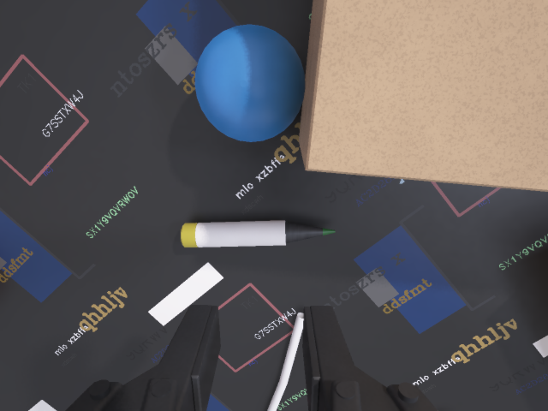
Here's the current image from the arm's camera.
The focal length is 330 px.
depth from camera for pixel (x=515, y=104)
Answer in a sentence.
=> Pixel (x=515, y=104) sits 10.2 cm from the camera.
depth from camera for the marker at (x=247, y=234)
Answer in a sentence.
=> The marker at (x=247, y=234) sits 20.2 cm from the camera.
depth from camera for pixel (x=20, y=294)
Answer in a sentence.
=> Pixel (x=20, y=294) sits 24.2 cm from the camera.
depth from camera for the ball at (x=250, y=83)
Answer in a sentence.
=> The ball at (x=250, y=83) sits 13.9 cm from the camera.
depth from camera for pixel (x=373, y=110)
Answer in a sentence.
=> Pixel (x=373, y=110) sits 10.4 cm from the camera.
